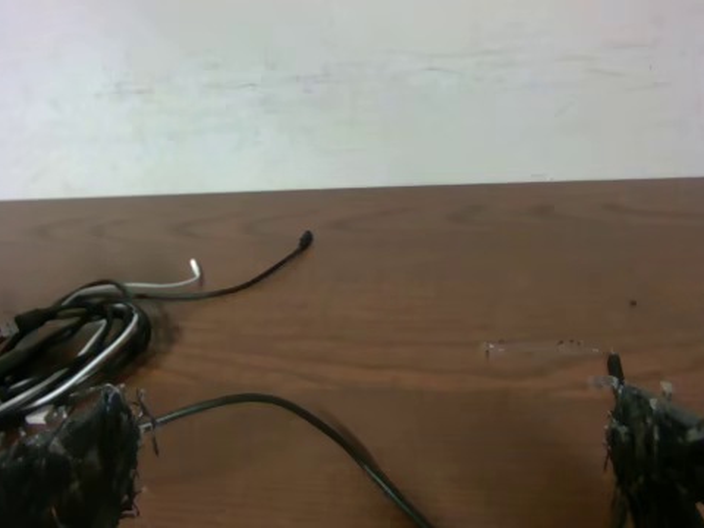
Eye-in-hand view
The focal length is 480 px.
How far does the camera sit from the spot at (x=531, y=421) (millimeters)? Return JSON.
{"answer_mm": 287}
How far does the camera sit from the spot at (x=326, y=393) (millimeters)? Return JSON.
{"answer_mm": 325}
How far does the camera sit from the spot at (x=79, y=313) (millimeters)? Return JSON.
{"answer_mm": 388}
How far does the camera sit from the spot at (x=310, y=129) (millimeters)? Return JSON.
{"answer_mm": 570}
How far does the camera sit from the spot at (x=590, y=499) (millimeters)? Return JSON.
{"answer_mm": 243}
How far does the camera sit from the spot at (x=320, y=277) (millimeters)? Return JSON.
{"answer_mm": 447}
